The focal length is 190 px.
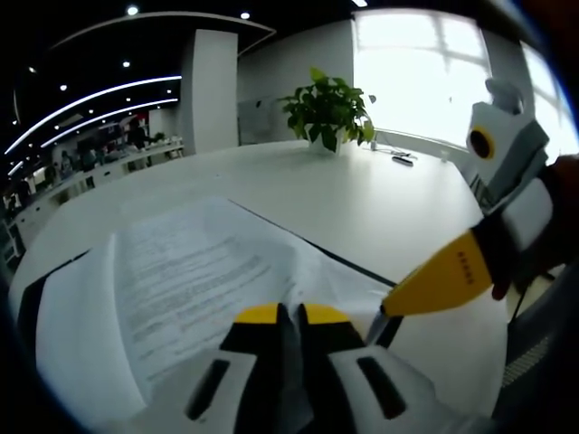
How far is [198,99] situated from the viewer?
2.041m

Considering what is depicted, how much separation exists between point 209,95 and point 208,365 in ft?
9.722

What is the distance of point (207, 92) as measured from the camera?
208.9cm

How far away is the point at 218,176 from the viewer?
0.451m

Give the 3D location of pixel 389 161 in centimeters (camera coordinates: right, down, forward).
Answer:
(41.3, -23.3, 70.6)

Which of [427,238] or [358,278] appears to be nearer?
[358,278]

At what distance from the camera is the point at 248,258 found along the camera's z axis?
16.5cm

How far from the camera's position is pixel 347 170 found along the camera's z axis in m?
0.503

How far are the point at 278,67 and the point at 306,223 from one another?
343.0cm

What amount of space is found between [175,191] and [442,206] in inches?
22.60

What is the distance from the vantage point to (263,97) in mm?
2817

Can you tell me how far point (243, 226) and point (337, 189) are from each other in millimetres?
213

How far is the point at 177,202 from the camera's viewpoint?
30.6 cm

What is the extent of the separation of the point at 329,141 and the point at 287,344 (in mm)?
649

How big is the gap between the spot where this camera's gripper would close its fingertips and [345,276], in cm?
5.3

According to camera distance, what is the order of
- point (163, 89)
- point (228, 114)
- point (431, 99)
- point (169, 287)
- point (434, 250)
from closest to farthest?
1. point (169, 287)
2. point (434, 250)
3. point (431, 99)
4. point (228, 114)
5. point (163, 89)

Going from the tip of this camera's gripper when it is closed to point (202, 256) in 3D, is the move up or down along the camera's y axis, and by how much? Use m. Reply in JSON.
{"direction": "up", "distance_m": 0.021}

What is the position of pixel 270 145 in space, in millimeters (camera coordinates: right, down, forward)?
(-124, -430, 1085)

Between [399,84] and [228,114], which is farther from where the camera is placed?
[228,114]

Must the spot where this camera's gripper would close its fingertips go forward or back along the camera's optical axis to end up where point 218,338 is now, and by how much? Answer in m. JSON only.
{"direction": "back", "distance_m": 0.023}

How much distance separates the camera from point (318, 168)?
510 millimetres

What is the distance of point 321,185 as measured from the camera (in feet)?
1.237

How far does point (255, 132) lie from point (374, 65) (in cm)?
235.9

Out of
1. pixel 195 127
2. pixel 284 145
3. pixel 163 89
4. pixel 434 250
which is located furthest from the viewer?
pixel 163 89

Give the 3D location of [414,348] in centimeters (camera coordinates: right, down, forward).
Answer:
(8.5, 9.1, 8.6)

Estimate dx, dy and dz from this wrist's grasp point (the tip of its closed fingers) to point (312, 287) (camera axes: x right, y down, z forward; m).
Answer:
(0.012, -0.006, 0.019)

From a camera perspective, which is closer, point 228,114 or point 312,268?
point 312,268
